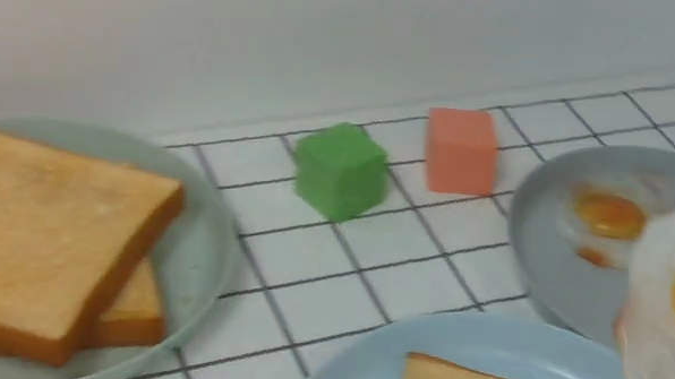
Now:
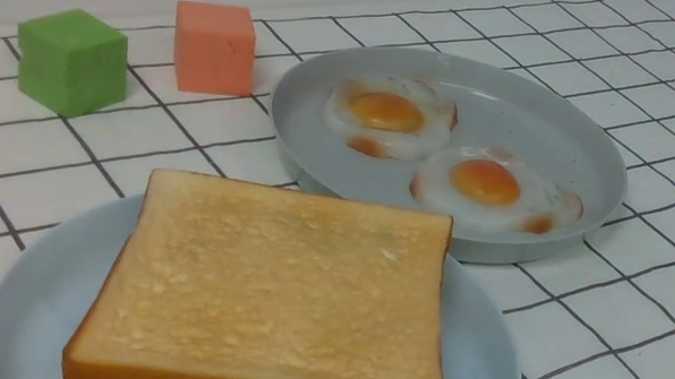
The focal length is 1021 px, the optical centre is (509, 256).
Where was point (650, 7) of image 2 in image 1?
out of view
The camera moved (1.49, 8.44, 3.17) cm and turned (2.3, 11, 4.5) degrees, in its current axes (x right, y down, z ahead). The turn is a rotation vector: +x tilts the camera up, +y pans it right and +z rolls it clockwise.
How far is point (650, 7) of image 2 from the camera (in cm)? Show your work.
In image 1: out of view, so can't triangulate
Depth by eye ≈ 93.7 cm
